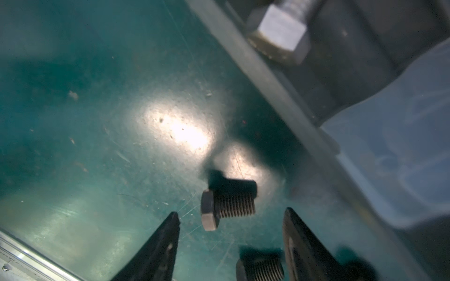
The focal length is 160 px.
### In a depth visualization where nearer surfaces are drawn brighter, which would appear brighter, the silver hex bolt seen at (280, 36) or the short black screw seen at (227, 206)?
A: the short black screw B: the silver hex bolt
B: the silver hex bolt

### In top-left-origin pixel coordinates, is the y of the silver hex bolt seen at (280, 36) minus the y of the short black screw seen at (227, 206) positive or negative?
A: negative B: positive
A: negative

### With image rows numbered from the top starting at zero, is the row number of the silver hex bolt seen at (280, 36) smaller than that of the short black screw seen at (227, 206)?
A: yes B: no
A: yes

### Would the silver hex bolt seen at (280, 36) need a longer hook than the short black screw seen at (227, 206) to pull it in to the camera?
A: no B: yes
A: no

